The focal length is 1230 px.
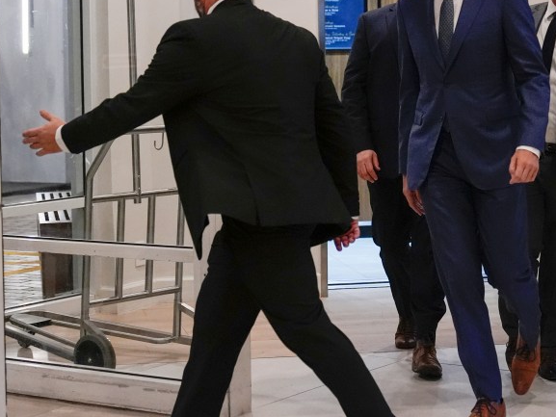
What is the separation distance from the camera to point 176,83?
9.96 ft

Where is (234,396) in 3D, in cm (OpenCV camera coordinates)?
(-14, 61, 405)

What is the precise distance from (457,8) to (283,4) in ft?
8.84

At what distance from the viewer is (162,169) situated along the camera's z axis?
416 cm

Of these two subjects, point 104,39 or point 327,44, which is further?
point 327,44

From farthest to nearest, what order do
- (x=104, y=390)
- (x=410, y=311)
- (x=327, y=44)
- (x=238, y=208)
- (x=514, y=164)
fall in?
(x=327, y=44), (x=410, y=311), (x=104, y=390), (x=514, y=164), (x=238, y=208)

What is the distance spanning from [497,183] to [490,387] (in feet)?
2.06

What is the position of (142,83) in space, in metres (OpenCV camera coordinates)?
(-0.34, -0.31, 3.06)

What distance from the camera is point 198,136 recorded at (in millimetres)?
3092

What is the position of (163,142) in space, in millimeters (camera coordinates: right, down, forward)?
(-384, -223, 4133)

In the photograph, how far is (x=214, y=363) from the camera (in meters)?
3.31

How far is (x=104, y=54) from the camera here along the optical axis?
4.42 meters

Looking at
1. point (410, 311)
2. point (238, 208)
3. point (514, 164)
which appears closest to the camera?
point (238, 208)

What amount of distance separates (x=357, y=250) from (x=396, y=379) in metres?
3.82

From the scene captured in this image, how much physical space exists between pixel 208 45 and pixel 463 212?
1149 millimetres

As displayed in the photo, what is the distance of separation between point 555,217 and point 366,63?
0.96 m

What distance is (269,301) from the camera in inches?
122

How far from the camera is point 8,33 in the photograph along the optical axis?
188 inches

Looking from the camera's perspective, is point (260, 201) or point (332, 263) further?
point (332, 263)

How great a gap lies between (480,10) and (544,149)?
89 cm

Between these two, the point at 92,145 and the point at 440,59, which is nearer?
the point at 92,145

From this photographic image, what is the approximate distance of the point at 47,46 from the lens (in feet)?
15.5

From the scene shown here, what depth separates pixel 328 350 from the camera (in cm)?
307
